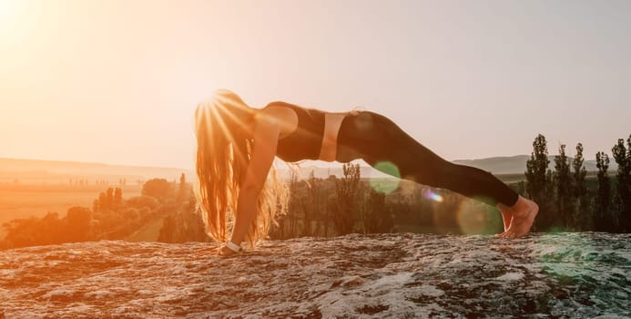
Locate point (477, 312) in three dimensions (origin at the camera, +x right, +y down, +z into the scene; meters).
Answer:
(0.51, 0.48, 1.51)

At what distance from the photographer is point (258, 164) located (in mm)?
3521

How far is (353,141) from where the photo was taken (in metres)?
3.97

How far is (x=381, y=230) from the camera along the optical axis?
88.8ft

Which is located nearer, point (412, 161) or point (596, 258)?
point (596, 258)

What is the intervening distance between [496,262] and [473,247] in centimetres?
70

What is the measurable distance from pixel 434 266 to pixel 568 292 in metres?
0.60

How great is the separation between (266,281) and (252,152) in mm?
1527

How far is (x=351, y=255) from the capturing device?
2.84 meters

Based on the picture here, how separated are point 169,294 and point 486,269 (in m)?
1.35

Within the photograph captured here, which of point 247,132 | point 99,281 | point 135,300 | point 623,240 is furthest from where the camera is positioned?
point 247,132

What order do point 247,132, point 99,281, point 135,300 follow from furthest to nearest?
point 247,132 > point 99,281 > point 135,300

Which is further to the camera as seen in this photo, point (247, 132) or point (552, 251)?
point (247, 132)

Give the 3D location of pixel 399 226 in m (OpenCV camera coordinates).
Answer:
(9.46, 7.56, 54.09)

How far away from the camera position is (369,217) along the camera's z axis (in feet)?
89.5

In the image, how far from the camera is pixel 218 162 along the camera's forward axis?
3857mm

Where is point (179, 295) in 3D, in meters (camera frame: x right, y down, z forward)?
(-0.59, 0.59, 2.07)

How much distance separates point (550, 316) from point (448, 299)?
31 centimetres

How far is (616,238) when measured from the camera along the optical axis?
3.14m

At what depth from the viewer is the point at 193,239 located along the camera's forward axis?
129 feet

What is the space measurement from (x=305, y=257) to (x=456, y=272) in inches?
41.9

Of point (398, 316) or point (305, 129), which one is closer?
point (398, 316)

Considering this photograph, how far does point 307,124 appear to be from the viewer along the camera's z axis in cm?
384
